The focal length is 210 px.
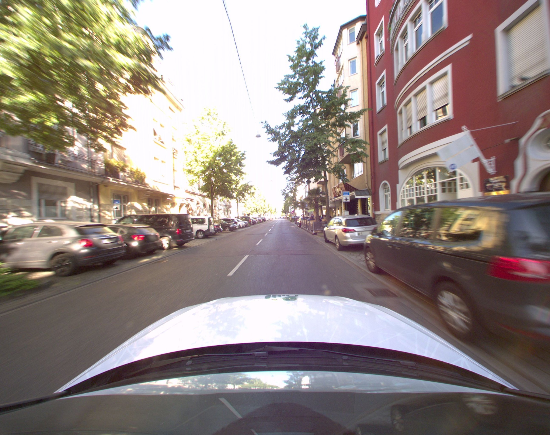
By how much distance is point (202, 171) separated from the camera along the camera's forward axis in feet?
61.6

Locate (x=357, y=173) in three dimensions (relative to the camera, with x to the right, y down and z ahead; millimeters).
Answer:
(7430, -3995, 19454)

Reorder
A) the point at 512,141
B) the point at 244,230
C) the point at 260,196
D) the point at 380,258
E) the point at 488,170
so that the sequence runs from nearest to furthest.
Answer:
the point at 380,258 < the point at 512,141 < the point at 488,170 < the point at 244,230 < the point at 260,196

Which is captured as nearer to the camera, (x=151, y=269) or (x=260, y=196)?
(x=151, y=269)

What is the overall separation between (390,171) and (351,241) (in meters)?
7.95

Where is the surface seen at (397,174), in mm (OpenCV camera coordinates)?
(7321, -2525, 12644)

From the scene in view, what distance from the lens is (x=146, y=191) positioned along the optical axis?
17963 mm

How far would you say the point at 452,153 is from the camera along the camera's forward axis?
7033 millimetres

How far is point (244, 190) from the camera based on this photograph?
3883cm

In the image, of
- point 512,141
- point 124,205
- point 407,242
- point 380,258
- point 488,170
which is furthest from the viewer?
point 124,205

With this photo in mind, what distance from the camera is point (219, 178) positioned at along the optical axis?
20819 millimetres

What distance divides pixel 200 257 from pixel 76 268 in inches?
141

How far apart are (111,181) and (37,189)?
3735mm

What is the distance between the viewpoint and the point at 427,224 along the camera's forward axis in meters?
3.13

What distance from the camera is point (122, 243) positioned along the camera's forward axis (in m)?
7.47

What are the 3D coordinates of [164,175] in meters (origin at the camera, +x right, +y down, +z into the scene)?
(-11.80, -4.10, 21.15)

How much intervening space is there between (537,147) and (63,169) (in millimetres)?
19604

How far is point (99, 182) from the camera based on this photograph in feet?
45.4

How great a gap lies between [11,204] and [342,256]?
1505 centimetres

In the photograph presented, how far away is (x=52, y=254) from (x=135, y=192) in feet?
43.7

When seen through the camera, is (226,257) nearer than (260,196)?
Yes

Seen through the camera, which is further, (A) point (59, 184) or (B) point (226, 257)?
(A) point (59, 184)

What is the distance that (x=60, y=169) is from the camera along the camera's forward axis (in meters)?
10.8
